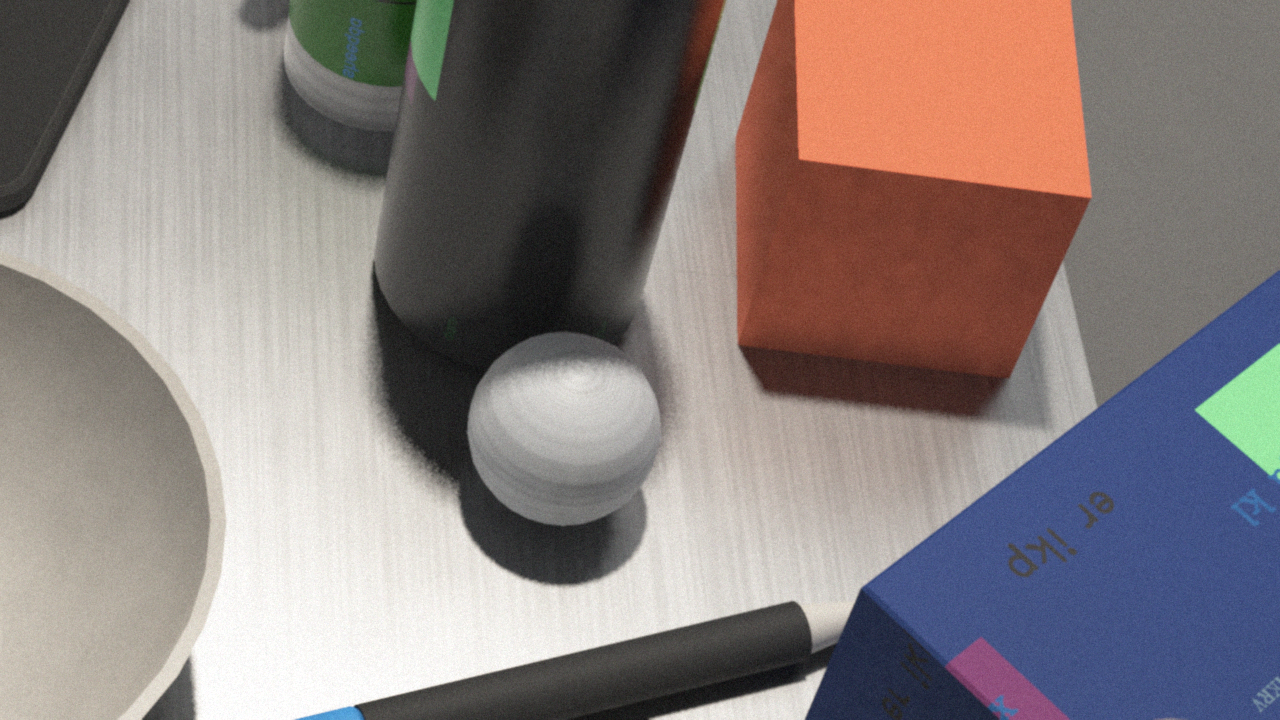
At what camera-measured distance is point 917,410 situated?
66.0 cm

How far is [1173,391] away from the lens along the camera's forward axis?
0.587 meters

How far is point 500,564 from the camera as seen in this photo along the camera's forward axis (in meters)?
0.615

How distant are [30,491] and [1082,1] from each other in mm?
309

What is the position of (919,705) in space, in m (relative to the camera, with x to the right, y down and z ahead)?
(0.052, 0.064, 0.550)

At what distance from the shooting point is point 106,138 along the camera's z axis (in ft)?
2.187

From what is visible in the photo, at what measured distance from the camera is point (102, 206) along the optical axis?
65.4cm

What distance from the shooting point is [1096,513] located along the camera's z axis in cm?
56.5

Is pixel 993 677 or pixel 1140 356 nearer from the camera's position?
pixel 993 677

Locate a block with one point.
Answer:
[908,179]

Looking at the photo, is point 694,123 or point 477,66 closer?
point 477,66

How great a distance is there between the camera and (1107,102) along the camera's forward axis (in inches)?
28.94

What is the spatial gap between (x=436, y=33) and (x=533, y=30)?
1.12 inches

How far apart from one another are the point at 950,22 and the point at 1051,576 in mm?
148

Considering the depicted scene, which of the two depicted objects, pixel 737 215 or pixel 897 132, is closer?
pixel 897 132

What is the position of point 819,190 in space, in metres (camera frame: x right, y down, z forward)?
(0.038, -0.035, 0.622)

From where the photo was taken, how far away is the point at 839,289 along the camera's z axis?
0.647 meters

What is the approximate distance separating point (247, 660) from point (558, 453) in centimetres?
7.4
